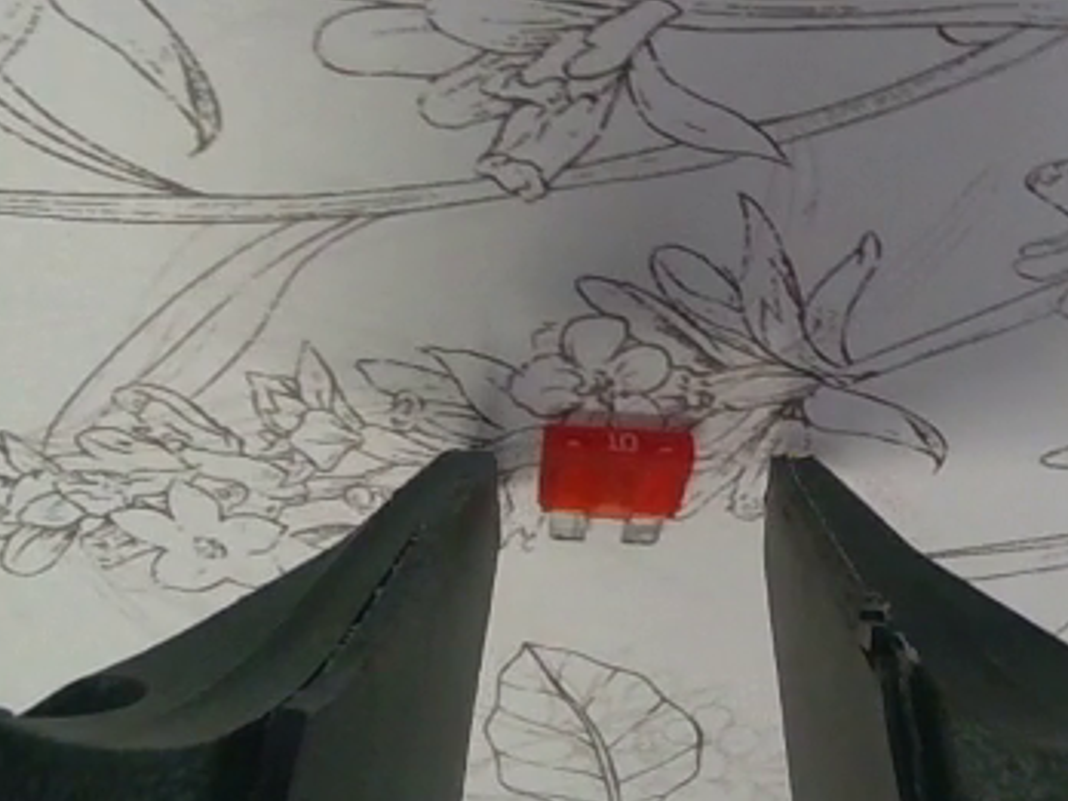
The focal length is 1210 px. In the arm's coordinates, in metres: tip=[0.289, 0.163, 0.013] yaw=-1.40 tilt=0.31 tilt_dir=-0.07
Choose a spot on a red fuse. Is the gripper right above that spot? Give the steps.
Red fuse: at (627, 474)
Where the gripper would land: (601, 473)
Error right in the image ≈ 0.003 m
Error up in the image ≈ -0.001 m
Image right, in the arm's axes = (cos(yaw), sin(yaw)) = (cos(-1.40), sin(-1.40)) = (0.170, -0.985)
Image up, in the arm's axes = (-sin(yaw), cos(yaw)) = (0.985, 0.170)
Move = error right × image right + error up × image up = 0.003 × (0.170, -0.985) + (-0.001) × (0.985, 0.170) = (0.000, -0.003) m
Target = tip + move = (0.289, 0.163) + (0.000, -0.003) = (0.289, 0.160) m
Distance to move = √(0.000² + (-0.003)²) = 0.003 m
Lined up (within 0.02 m)? 0.003 < 0.02, so yes
